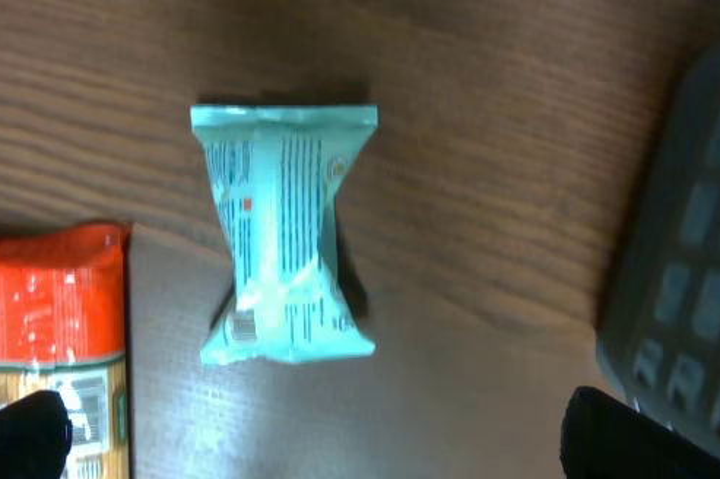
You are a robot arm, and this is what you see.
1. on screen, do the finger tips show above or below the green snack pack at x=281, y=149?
below
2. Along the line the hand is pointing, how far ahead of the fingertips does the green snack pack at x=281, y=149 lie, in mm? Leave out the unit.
150
